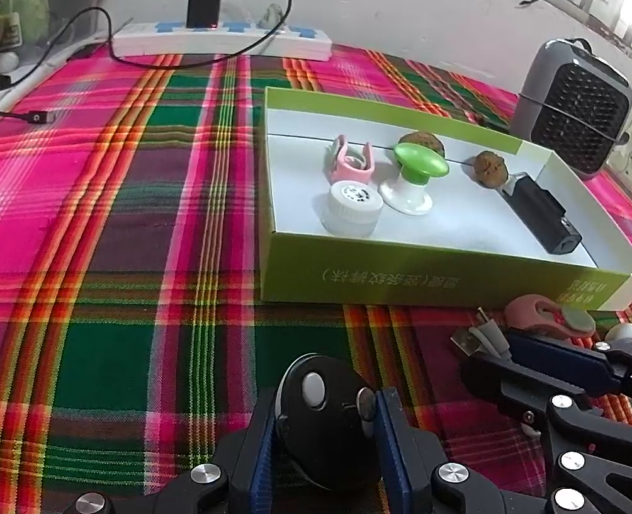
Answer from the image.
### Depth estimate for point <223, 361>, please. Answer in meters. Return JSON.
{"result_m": 0.132}

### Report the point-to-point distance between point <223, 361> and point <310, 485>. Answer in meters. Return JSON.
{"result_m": 0.053}

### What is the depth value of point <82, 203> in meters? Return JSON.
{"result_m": 0.176}

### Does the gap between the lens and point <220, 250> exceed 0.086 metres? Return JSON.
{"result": true}

